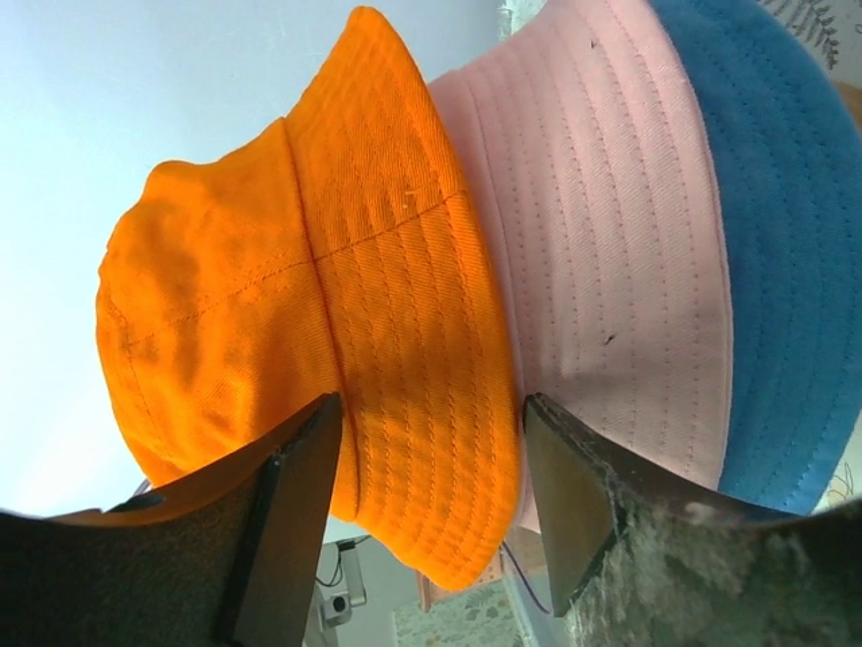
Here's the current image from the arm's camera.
Would moving the orange hat seen at (303, 266) leftward in the camera view bring it horizontally closer to the blue hat seen at (785, 142)?
No
Hit the blue hat seen at (785, 142) from its right side, as seen in the image: would it move toward the picture's middle?
Yes
Using top-left origin pixel coordinates, which of the blue hat seen at (785, 142) or the orange hat seen at (303, 266) has the minimum vertical coordinate?
The blue hat
Is the pink hat seen at (575, 131) neither left of the centre nor in the exact middle of the photo?
Yes
